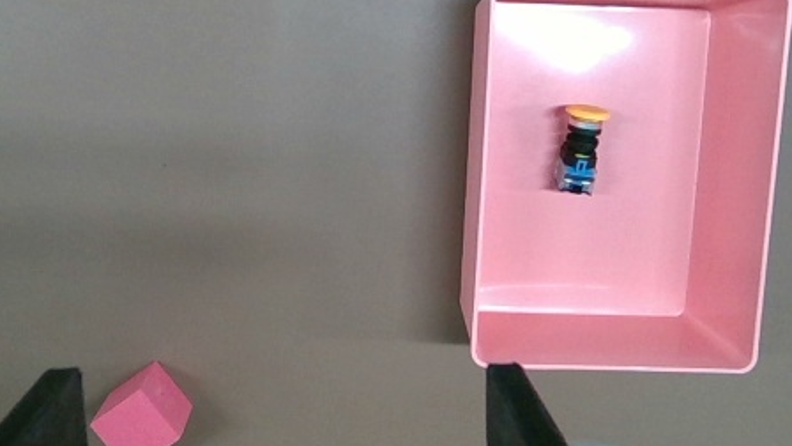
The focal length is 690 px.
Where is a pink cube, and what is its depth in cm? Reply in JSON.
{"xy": [140, 420], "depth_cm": 61.6}
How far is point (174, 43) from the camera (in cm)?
64.4
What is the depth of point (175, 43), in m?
0.644
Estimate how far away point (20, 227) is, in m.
0.666
